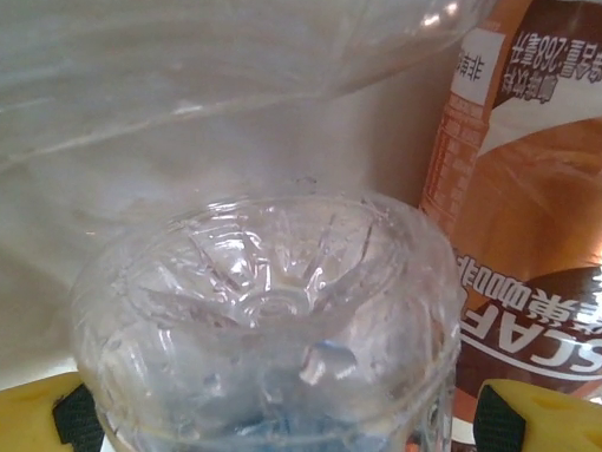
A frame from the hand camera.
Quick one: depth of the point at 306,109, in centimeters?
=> The camera is 11.0 centimeters from the point at 306,109.
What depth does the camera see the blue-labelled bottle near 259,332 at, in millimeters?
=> The depth is 87 millimeters.
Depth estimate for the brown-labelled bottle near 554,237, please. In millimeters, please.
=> Looks like 92 millimeters.
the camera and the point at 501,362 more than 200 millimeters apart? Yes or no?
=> no
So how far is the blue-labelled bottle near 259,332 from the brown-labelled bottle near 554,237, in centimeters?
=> About 6.0 centimeters.
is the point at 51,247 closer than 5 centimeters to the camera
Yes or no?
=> no
